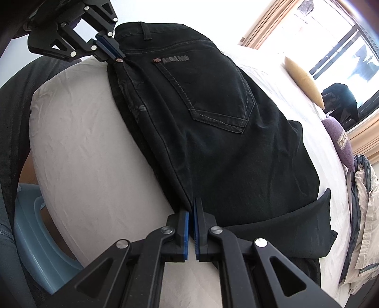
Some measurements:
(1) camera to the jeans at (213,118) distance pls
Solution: 16.3 centimeters.
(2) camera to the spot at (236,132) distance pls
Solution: 16.5 centimeters.
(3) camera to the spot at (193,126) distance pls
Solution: 15.2 centimeters.
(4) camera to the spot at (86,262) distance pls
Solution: 7.5 centimeters.
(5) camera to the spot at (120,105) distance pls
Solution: 14.1 centimeters.
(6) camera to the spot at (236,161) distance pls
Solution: 15.1 centimeters.
